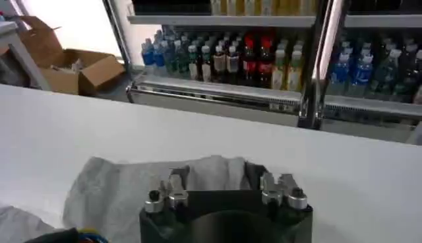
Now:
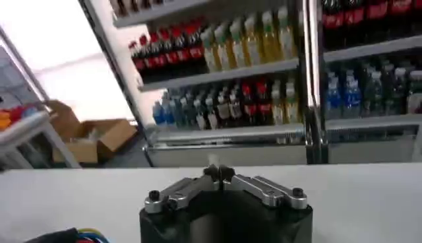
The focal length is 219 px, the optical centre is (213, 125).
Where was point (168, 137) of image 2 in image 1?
[155, 81]
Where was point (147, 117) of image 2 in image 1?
[135, 56]
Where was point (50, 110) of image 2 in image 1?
[29, 28]
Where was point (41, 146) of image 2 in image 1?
[17, 67]
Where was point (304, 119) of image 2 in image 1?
[304, 88]
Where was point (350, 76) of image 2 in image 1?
[366, 50]
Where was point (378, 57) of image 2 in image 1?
[401, 33]
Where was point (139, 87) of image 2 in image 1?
[129, 16]
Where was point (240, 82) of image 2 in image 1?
[243, 34]
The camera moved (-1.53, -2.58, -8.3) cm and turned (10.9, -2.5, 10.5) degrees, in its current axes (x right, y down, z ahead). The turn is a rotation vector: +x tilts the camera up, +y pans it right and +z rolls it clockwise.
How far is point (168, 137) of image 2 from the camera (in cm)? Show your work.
Match in image 1: (155, 81)
Lens distortion: small
With the camera's turn undone = (155, 81) rotated by (-10.9, 2.5, -10.5) degrees = (163, 133)
Parallax in x = 163 − 168 = -5 px, too small to triangulate
Depth by eye ≈ 134.1 cm
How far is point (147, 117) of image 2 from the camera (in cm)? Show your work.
Match in image 1: (135, 56)
Lens distortion: small
With the camera's turn undone = (135, 56) rotated by (-10.9, 2.5, -10.5) degrees = (141, 114)
Parallax in x = 141 − 147 = -6 px, too small to triangulate
Depth by eye ≈ 225.9 cm
